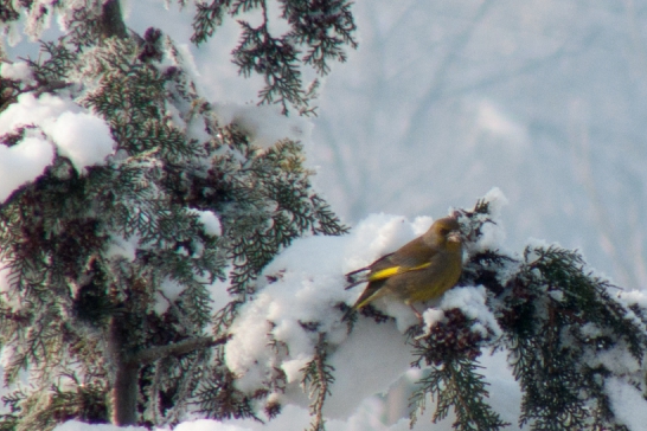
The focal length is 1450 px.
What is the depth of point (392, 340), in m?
1.555
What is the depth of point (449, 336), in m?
1.477
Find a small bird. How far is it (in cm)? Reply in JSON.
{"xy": [415, 268], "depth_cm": 148.0}
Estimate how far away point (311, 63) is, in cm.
171.1
